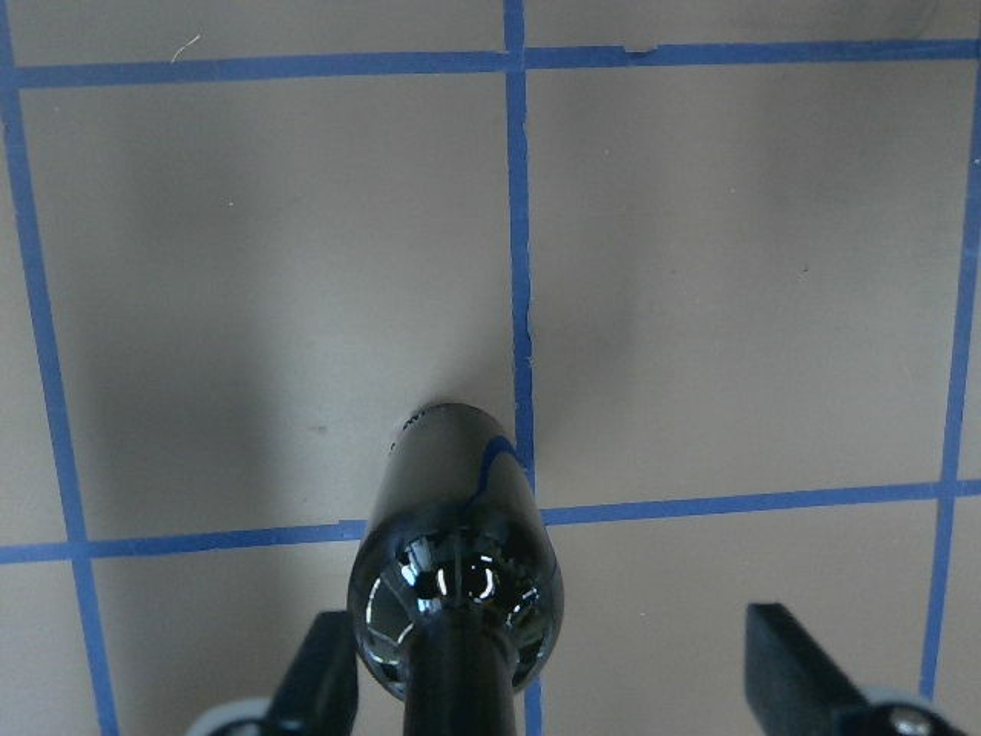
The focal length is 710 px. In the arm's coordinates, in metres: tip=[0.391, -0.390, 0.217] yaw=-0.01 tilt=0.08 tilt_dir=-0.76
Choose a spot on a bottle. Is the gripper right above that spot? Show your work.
Bottle: at (457, 606)
Where the gripper would land: (514, 498)
Offset right in the image ≈ -0.021 m
Offset up in the image ≈ -0.019 m
Image right, in the arm's axes = (cos(yaw), sin(yaw)) = (cos(-0.01), sin(-0.01)) = (1.000, -0.010)
Image up, in the arm's axes = (-sin(yaw), cos(yaw)) = (0.010, 1.000)
Move = offset right * image right + offset up * image up = -0.021 * (1.000, -0.010) + (-0.019) * (0.010, 1.000) = (-0.021, -0.019) m
Goal = tip + move = (0.391, -0.390) + (-0.021, -0.019) = (0.370, -0.409) m
Distance to move = sqrt((-0.021)^2 + (-0.019)^2) = 0.028 m
Lined up (within 0.02 m)? 0.028 >= 0.02, so no
